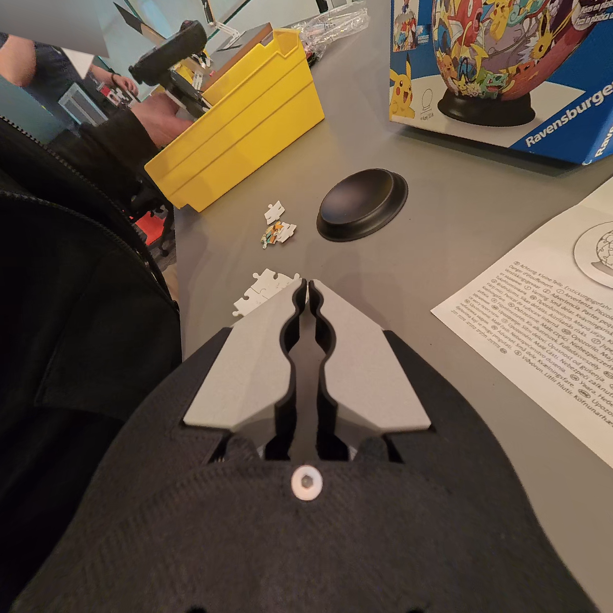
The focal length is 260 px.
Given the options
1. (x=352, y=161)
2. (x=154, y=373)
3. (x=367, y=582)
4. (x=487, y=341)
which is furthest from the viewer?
(x=352, y=161)

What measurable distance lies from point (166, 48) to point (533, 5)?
467mm

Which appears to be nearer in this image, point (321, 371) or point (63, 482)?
point (321, 371)

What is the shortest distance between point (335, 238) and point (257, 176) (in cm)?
25.9

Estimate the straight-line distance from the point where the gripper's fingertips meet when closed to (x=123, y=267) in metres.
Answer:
0.205

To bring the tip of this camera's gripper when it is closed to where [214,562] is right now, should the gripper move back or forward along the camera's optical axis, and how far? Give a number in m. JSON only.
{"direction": "back", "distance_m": 0.112}

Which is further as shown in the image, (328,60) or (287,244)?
(328,60)

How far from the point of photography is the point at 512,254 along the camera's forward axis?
0.510 feet

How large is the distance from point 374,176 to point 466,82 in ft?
0.285

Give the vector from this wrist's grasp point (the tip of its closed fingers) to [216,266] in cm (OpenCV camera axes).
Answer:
(-11.7, -3.7, 18.0)

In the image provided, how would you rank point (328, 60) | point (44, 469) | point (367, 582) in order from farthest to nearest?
point (328, 60), point (44, 469), point (367, 582)

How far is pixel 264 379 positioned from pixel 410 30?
30.0 centimetres

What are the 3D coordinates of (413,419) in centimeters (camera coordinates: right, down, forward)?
(2.7, 2.9, 6.6)

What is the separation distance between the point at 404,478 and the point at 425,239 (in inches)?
7.12

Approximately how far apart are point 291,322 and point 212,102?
585mm

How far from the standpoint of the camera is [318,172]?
32.9 centimetres

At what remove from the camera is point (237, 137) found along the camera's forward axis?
15.05 inches

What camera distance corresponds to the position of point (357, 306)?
193mm

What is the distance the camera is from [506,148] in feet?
0.657

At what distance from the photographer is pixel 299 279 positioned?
13.0 centimetres

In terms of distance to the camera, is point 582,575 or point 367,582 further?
point 582,575

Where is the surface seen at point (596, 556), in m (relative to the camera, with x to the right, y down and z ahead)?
(0.100, 0.086, 0.089)

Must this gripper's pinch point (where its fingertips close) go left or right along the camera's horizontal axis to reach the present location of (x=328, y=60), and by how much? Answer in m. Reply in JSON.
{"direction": "right", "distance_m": 0.048}

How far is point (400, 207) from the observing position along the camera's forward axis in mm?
221

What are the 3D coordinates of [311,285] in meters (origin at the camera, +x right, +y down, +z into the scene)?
(0.002, -0.010, 0.128)

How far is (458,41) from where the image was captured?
18.1cm

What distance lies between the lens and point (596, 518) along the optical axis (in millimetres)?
93
